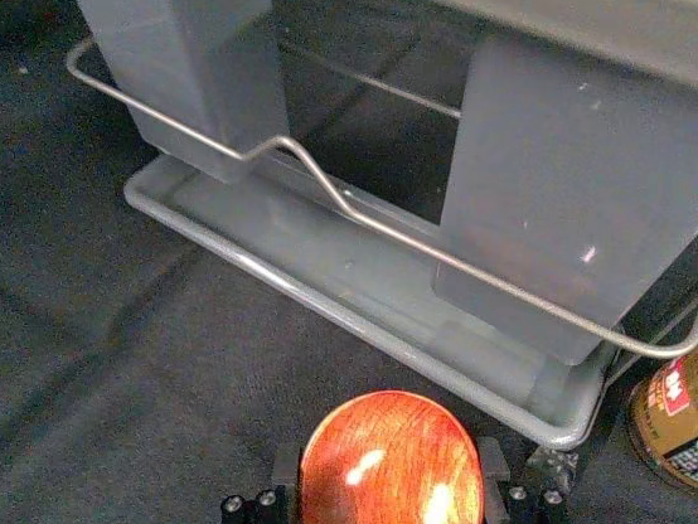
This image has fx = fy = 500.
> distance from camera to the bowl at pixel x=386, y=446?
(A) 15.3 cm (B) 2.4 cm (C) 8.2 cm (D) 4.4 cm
(A) 15.3 cm
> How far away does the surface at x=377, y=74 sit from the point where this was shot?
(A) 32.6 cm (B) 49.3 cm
(A) 32.6 cm
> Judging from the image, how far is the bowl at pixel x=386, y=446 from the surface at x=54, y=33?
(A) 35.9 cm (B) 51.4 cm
(A) 35.9 cm
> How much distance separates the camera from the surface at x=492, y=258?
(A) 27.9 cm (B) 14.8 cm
(B) 14.8 cm
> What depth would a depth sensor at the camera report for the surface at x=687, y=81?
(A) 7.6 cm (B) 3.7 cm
(A) 7.6 cm
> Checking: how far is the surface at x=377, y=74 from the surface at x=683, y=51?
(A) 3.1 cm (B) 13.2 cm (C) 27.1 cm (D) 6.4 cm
(C) 27.1 cm
